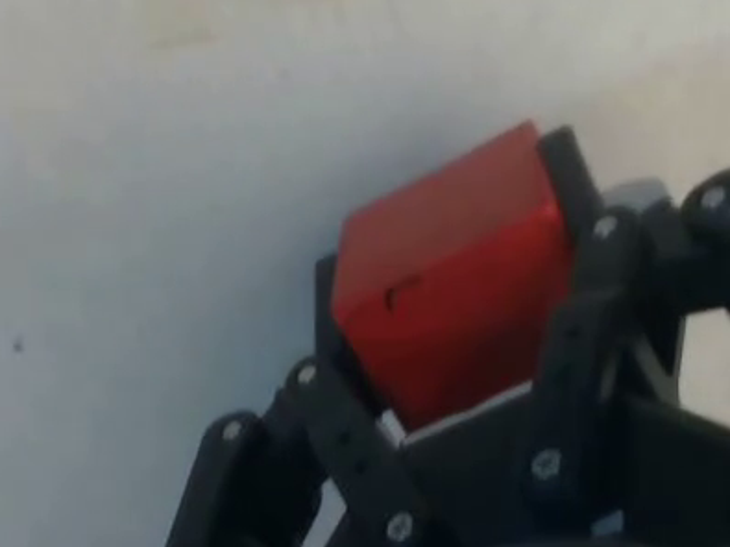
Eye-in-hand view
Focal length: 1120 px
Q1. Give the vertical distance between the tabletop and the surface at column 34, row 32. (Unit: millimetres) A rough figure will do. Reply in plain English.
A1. Relative to the tabletop, the height of the surface at column 34, row 32 is 0 mm.

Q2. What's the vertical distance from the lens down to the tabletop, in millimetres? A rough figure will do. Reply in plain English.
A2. The camera is 303 mm above the tabletop.

